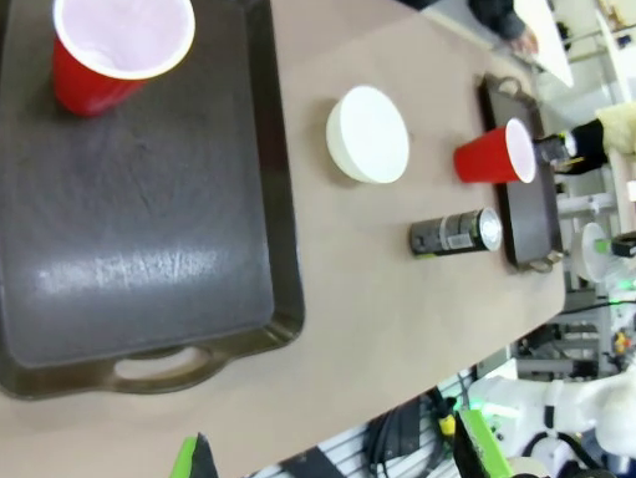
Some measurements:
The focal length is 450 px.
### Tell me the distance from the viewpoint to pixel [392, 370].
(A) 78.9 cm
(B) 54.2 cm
B

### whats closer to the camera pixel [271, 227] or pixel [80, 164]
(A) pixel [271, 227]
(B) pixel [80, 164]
B

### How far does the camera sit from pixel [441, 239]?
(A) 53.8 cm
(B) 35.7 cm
A

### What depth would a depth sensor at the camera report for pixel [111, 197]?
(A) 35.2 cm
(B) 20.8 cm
A

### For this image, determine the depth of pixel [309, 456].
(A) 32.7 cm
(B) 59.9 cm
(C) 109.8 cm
B

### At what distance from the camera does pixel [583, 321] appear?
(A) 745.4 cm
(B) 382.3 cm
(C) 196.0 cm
C

